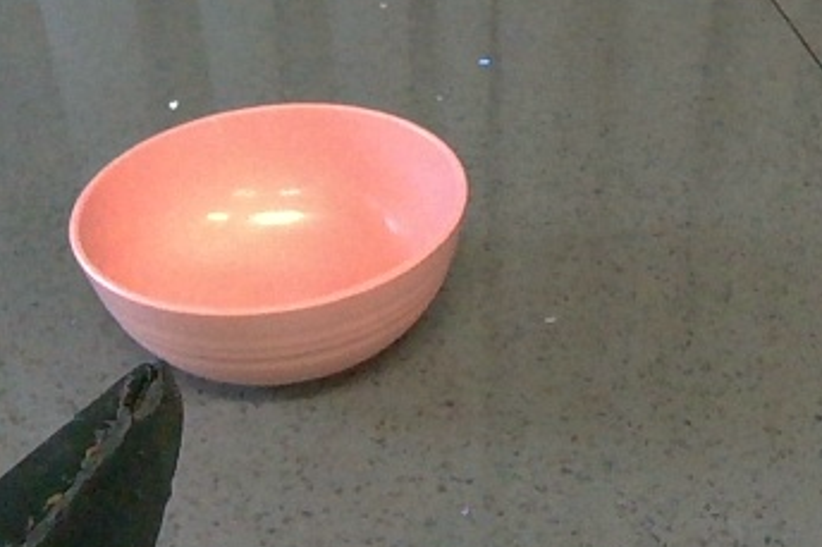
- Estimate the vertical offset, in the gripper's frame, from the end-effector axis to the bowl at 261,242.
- Down by 0.151 metres.
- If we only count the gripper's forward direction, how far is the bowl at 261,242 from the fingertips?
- 0.245 metres.
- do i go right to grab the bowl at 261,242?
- No.
